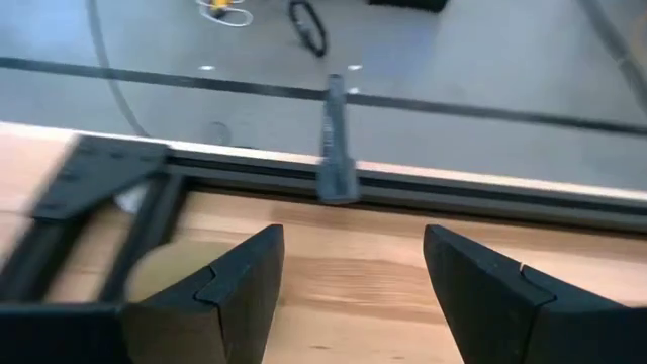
What's the front-to-back distance from pixel x=575, y=214 to pixel x=474, y=47, relative to the camera? Give it in mm. No need to be exact. Spell it out.
One thousand six hundred forty-eight millimetres

From this vantage point, how far off is the olive-brown oval fruit at x=163, y=265? Give it in mm. No need to be exact. Spell it out.
One hundred fifty-one millimetres

How far back from the lens is pixel x=303, y=23? Give it in mm. No need to be exact. Spell it out.
One thousand eight hundred forty-eight millimetres

Quick one: depth of pixel x=193, y=342? Give it in mm. No need to be exact. Spell it out.
Forty-nine millimetres

